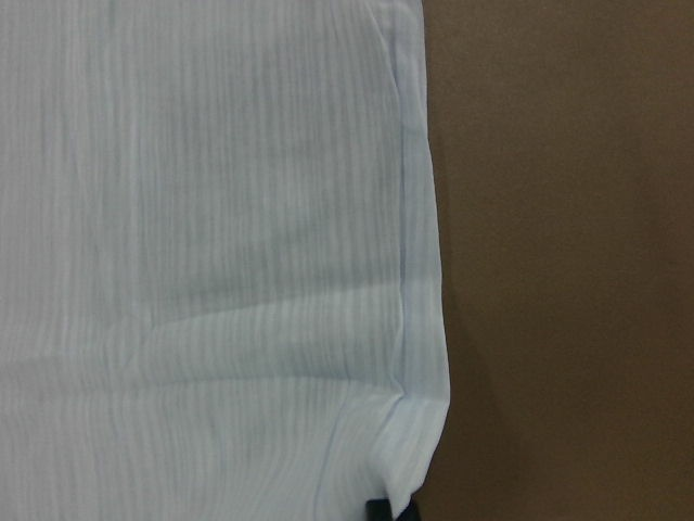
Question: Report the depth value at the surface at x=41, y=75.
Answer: The surface at x=41, y=75 sits 23.5 cm from the camera.

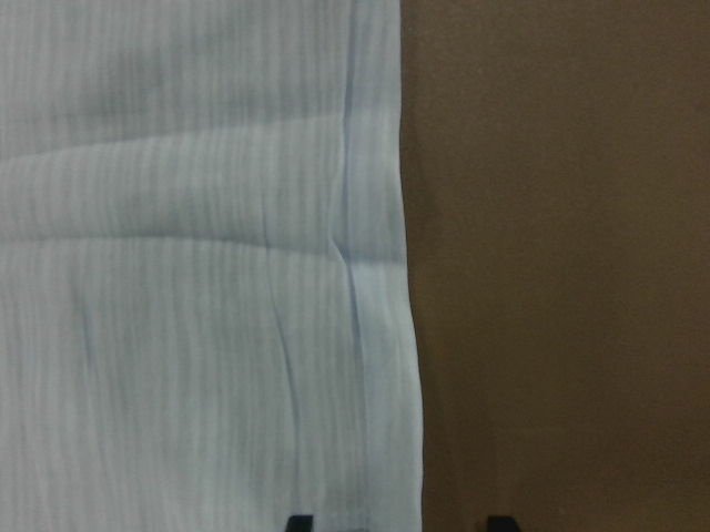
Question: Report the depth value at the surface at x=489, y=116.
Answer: The surface at x=489, y=116 sits 15.5 cm from the camera.

